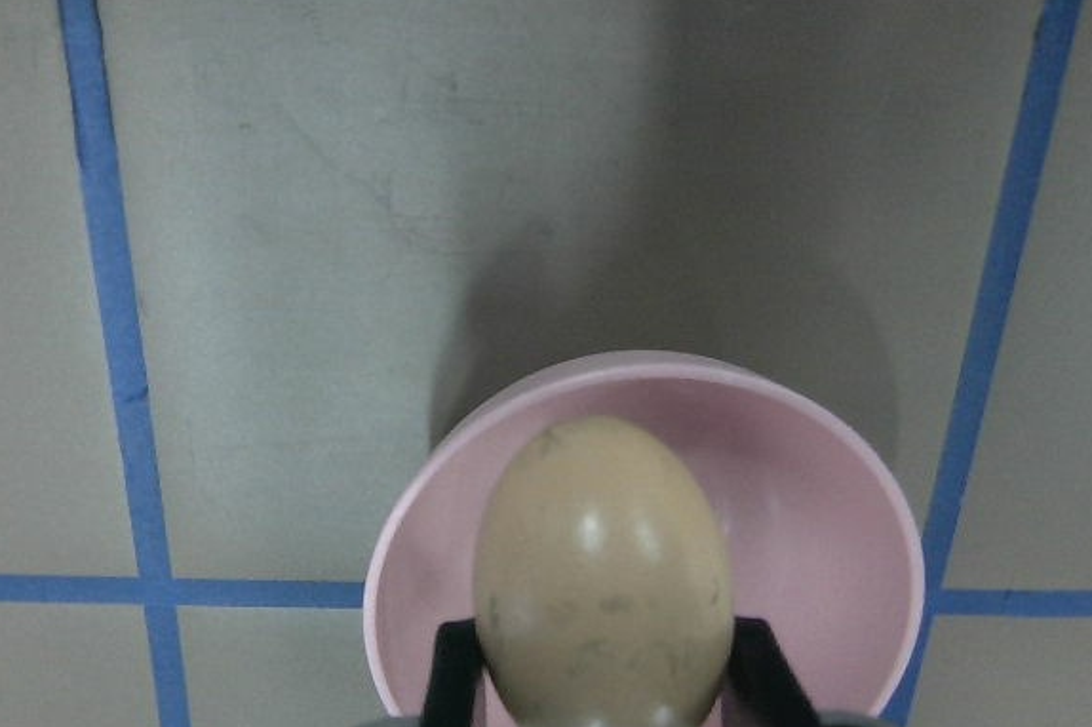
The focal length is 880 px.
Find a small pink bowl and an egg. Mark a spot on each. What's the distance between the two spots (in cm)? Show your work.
Small pink bowl: at (813, 510), depth ≈ 23.4 cm
Egg: at (600, 577), depth ≈ 13.9 cm
Offset across the image ≈ 6.4 cm
Depth offset = 23.4 − 13.9 = 9.5 cm
Distance = √(offset across the image² + depth offset²) = √(6.4² + 9.5²) = 11.5 cm
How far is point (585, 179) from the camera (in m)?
0.229
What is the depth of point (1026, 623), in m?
0.284
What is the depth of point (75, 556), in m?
0.264
